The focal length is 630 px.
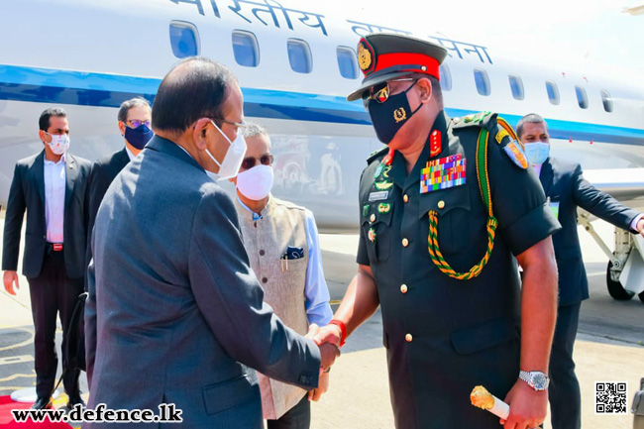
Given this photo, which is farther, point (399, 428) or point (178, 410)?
point (399, 428)

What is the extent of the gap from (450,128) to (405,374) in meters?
0.91

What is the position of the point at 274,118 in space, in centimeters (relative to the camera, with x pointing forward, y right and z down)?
(723, -54, -111)

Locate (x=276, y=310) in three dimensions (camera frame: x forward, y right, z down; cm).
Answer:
(264, -19, 40)

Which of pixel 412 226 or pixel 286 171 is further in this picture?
pixel 286 171

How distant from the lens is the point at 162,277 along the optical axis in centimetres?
154

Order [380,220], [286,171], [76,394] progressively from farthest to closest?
[286,171], [76,394], [380,220]

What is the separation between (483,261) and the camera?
2057 millimetres

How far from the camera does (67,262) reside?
14.2ft

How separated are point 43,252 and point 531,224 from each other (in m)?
3.48

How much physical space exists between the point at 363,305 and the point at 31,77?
460cm

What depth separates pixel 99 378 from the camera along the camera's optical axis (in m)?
1.61

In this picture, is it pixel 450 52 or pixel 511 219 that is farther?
pixel 450 52

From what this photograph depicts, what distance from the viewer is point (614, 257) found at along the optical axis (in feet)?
27.0

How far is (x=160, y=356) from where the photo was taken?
1548mm

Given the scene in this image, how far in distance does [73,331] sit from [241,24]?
4.45 meters

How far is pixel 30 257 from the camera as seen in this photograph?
4.30 m

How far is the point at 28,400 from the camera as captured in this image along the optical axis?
4438 millimetres

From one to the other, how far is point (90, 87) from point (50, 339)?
106 inches

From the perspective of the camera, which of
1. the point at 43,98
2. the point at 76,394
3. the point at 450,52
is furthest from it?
the point at 450,52

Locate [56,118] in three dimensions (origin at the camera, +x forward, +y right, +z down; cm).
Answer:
(455, -192, -70)

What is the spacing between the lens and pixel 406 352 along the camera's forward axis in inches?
87.9

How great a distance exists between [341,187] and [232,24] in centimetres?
239
